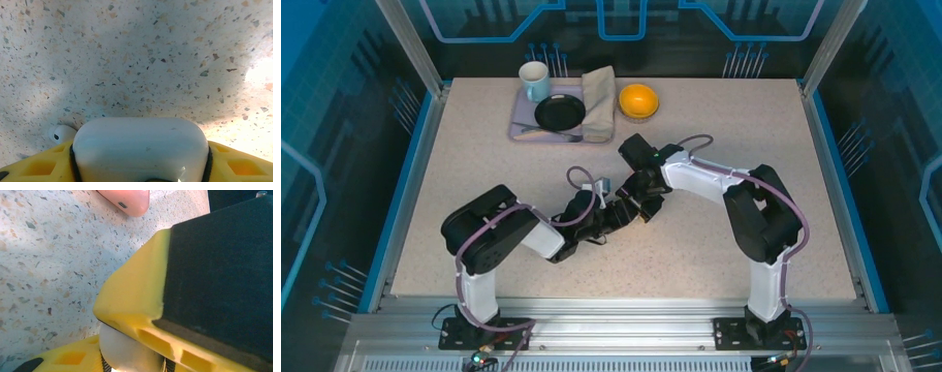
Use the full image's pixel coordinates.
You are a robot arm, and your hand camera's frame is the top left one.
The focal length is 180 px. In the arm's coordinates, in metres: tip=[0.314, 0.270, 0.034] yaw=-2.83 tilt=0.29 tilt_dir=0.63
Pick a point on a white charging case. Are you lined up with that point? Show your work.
White charging case: pixel (138, 152)
Spot straight below the gripper: (141, 151)
Gap right in the image ≈ 0.002 m
Gap up in the image ≈ 0.020 m
Image right, in the arm's axes = (cos(yaw), sin(yaw)) = (cos(-2.83), sin(-2.83)) = (-0.952, -0.307)
Image up, in the arm's axes = (-sin(yaw), cos(yaw)) = (0.307, -0.952)
Move = gap right × image right + gap up × image up = 0.002 × (-0.952, -0.307) + 0.020 × (0.307, -0.952) = (0.004, -0.020) m
Target = tip + move = (0.314, 0.270) + (0.004, -0.020) = (0.318, 0.250) m
Distance to move = √(0.004² + (-0.020)²) = 0.02040 m
Lined up (within 0.02 m)? 0.02040 ≥ 0.02, so no
